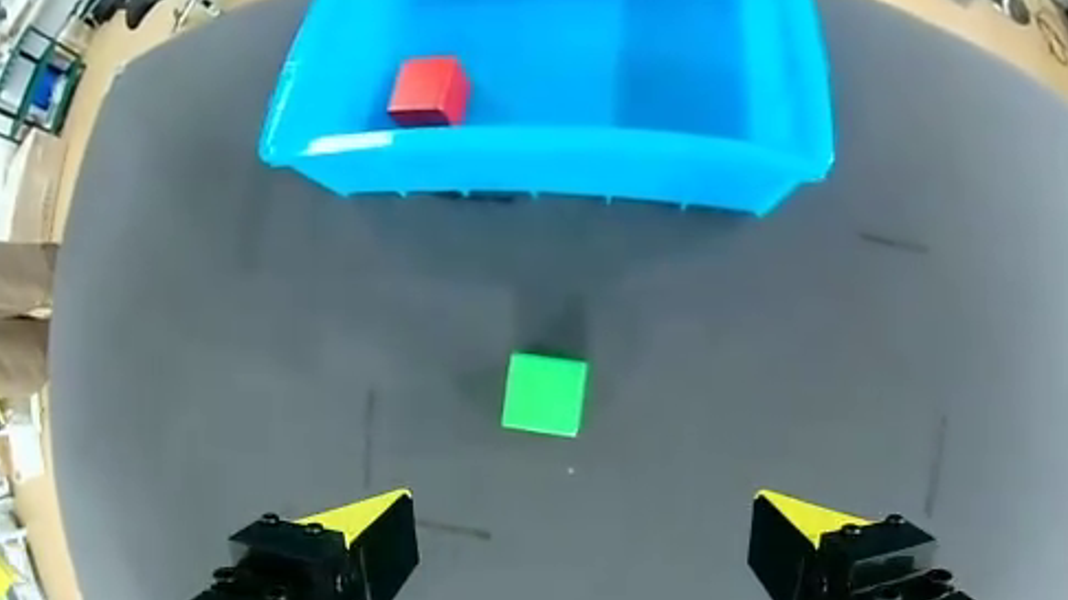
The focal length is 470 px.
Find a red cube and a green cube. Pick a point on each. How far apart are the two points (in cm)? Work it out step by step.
Red cube: pixel (429, 91), depth ≈ 18.5 cm
Green cube: pixel (546, 392), depth ≈ 17.9 cm
Gap across the image ≈ 14.8 cm
Depth gap = 18.5 - 17.9 = 0.6 cm
Straight-line distance = √(gap across the image² + depth gap²) = √(14.8² + 0.6²) = 14.8 cm
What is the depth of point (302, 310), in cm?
21.6
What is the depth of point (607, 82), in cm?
21.1
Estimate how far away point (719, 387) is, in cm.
20.5
